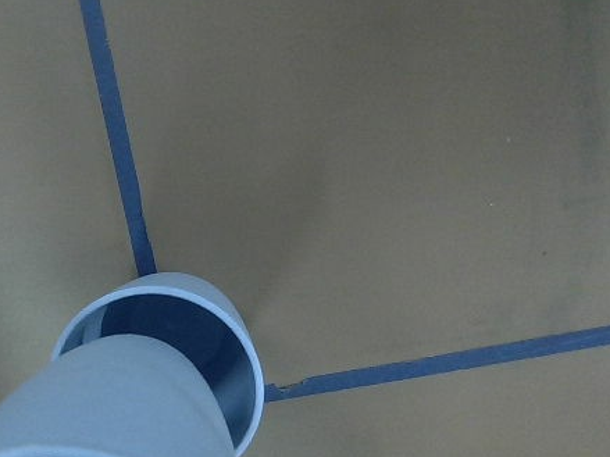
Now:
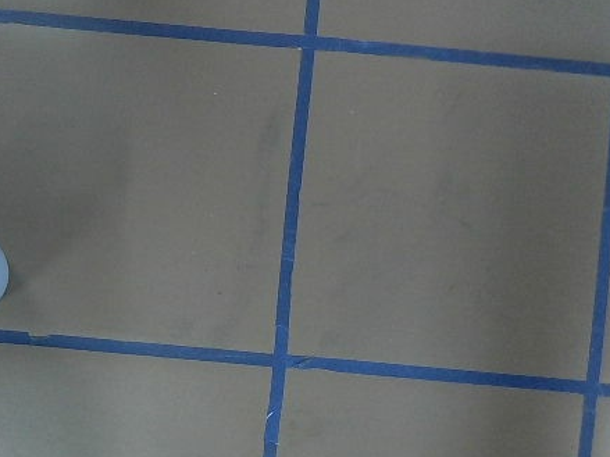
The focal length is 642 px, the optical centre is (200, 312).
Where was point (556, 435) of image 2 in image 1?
out of view
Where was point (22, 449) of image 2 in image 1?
out of view
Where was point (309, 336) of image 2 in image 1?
out of view
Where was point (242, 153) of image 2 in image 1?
[538, 24]
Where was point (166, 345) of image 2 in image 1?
[478, 349]
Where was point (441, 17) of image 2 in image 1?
out of view
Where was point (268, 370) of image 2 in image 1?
out of view
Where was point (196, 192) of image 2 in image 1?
[476, 110]
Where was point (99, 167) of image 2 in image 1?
[315, 117]
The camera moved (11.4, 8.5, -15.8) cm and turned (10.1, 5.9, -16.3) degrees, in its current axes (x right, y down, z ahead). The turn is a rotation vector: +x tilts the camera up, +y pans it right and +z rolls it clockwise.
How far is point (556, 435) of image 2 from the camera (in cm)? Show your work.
Match in image 1: out of view, so can't triangulate
Depth ~ 48.5 cm
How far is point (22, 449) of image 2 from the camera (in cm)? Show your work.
Match in image 1: out of view, so can't triangulate
Depth ~ 48.7 cm
